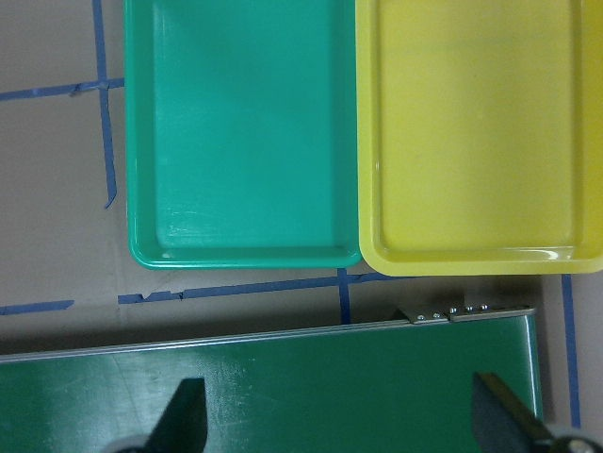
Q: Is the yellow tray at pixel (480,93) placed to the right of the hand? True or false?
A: True
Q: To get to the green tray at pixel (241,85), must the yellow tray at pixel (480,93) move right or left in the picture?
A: Left
